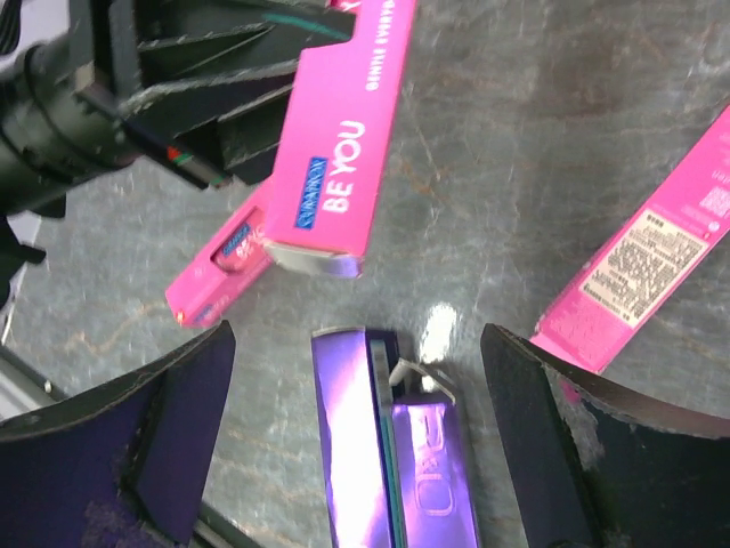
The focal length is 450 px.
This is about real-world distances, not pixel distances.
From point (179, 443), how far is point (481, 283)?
22.9 cm

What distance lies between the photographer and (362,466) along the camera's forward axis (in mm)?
262

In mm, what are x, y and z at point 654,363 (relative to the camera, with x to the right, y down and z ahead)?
(163, 50, 247)

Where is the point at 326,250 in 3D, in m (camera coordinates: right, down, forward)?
(-0.010, -0.007, 0.125)

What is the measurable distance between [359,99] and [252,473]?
31.7cm

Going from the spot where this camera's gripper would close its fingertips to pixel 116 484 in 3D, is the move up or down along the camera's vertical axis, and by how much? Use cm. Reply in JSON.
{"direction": "down", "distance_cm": 1.7}

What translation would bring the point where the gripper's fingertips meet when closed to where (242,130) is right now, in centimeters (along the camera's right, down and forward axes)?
(-5.0, -8.2, 4.1)

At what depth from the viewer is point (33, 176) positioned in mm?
197

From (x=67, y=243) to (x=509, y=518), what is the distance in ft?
1.742

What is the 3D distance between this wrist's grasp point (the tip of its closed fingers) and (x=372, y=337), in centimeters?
13.5

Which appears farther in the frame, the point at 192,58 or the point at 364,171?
the point at 192,58

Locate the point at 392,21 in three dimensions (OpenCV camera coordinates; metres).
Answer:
(0.009, -0.080, 0.140)

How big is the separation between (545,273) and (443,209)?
8.2 centimetres

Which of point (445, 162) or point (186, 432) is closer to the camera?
point (186, 432)

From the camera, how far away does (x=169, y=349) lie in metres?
0.416

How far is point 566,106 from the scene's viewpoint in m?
0.288

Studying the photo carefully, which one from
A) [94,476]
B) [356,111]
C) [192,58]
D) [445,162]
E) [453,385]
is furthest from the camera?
[445,162]

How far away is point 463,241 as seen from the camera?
30.6cm

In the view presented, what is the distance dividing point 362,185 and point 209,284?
26.6 centimetres

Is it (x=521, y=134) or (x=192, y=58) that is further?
(x=521, y=134)

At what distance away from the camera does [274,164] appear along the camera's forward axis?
0.641 ft

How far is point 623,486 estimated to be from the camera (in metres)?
0.070

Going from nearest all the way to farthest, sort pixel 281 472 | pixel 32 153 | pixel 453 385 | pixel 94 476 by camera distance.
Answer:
pixel 94 476, pixel 32 153, pixel 453 385, pixel 281 472

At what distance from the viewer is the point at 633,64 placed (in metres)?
0.274

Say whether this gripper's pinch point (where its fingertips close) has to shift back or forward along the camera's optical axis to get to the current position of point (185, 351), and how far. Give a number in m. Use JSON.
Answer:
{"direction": "back", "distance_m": 0.030}

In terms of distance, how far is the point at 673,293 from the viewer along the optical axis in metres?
0.247
